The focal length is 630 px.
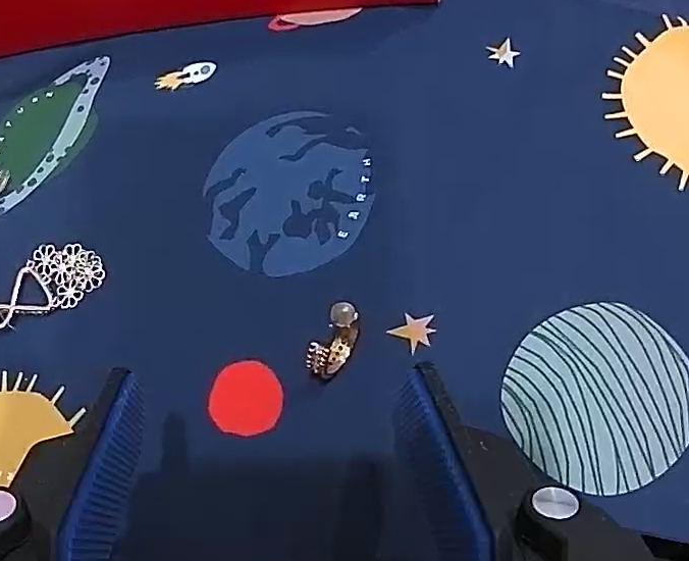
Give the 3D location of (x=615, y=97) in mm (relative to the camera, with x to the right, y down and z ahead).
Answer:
(84, -54, 175)

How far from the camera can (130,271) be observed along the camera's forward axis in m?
0.18

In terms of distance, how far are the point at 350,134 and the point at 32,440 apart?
5.08 inches

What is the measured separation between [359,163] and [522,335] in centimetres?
6.8

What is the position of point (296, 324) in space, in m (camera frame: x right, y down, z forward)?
(-0.012, 0.012, 0.163)

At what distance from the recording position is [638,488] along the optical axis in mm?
131

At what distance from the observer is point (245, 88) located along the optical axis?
19.9cm

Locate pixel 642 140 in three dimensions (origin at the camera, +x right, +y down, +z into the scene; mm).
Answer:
(88, -39, 167)

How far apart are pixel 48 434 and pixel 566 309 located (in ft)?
0.47

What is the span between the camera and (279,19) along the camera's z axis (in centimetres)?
20.9

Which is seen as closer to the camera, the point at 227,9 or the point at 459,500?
the point at 459,500

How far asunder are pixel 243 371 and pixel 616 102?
0.13 meters

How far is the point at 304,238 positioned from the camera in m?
0.17

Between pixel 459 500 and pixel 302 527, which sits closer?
pixel 459 500

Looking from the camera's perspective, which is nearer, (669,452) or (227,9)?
(669,452)

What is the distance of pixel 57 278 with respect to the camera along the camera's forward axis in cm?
18.0

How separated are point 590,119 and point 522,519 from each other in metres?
0.13

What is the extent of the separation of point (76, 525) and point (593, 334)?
12.3 cm

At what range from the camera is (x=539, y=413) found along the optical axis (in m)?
0.14

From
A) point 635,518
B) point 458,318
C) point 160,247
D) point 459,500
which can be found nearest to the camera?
point 459,500

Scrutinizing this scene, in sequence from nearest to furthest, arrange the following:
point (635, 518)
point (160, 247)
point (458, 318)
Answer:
point (635, 518)
point (458, 318)
point (160, 247)

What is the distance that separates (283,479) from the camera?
147 millimetres

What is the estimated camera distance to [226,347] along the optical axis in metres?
0.16
